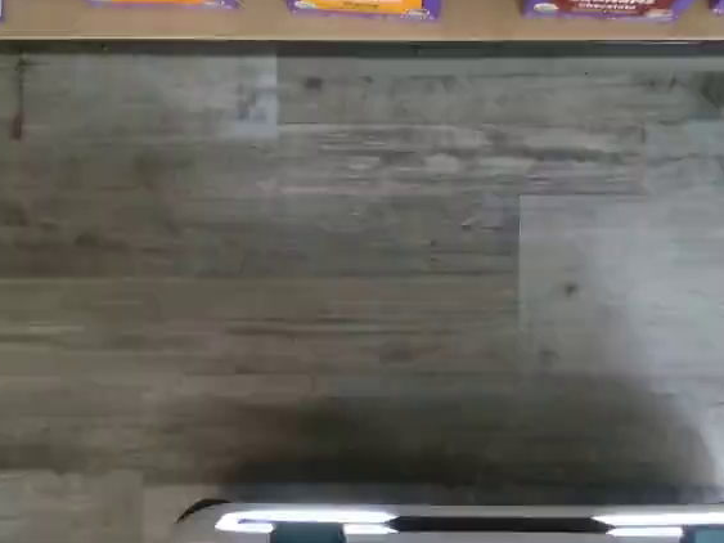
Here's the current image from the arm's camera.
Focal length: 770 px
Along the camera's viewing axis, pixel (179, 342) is 81 cm out.
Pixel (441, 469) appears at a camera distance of 79 cm.
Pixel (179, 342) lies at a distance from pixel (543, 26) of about 47 cm.
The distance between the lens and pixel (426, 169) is 79 cm.
